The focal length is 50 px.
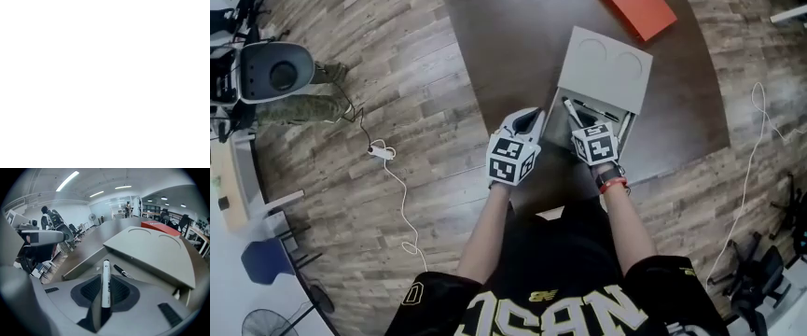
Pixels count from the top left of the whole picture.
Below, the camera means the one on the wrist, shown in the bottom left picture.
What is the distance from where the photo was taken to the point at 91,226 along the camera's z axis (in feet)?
17.931

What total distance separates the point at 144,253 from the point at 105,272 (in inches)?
3.55

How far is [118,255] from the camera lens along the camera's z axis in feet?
0.491

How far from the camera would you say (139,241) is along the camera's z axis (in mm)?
111

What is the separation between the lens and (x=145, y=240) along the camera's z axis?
109mm

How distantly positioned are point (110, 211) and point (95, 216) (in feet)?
5.898

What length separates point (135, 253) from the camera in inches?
3.43

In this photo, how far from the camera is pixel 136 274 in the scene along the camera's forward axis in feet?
0.300

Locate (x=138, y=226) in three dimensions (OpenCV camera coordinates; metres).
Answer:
(0.261, -0.191, 0.325)

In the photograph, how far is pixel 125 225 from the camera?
1.394ft

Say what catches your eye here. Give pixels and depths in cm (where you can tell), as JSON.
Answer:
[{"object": "black pen", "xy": [126, 272], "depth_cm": 10.2}, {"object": "white marker", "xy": [106, 283]}]

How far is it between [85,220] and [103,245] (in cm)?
565.4

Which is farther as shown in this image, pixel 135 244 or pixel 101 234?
pixel 101 234

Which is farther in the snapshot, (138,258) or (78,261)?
(78,261)

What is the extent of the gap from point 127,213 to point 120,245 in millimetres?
4794

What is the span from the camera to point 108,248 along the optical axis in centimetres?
15.6

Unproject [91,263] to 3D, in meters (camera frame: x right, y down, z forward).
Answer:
(-0.042, 0.034, 0.140)

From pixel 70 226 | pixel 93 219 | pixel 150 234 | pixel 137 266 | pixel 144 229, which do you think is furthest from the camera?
pixel 93 219
